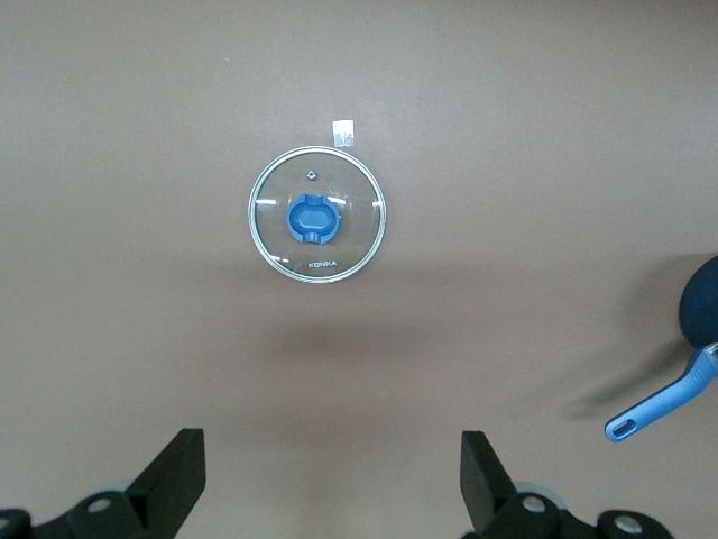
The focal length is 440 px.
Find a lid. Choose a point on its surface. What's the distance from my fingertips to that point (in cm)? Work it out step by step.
Where the fingertips would meet: at (335, 438), depth ≈ 16.4 cm
Lid: at (318, 208), depth ≈ 49.9 cm
Forward = object depth - fingertip depth = 49.9 - 16.4 = 33.5 cm
Right of the fingertips ≈ -4.1 cm
Down from the fingertips ≈ -13.8 cm
Distance = √(forward² + right² + down²) = √(33.5² + (-4.1)² + (-13.8)²) = 36.5 cm
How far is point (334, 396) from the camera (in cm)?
60.2
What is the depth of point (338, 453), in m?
0.62
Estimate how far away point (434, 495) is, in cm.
63.7
